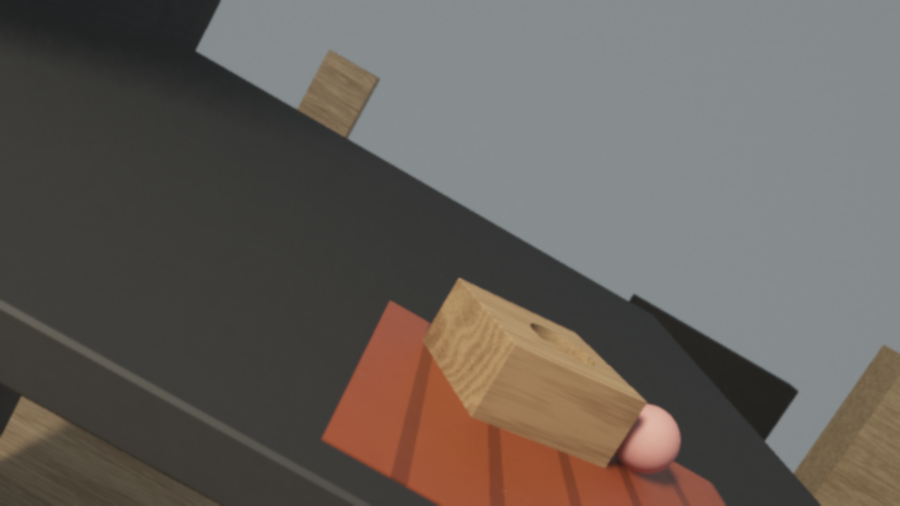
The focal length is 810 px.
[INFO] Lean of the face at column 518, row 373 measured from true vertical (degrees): 0
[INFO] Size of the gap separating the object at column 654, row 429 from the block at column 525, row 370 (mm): 10
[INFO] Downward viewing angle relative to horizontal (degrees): 9
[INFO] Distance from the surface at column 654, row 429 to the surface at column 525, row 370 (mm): 106
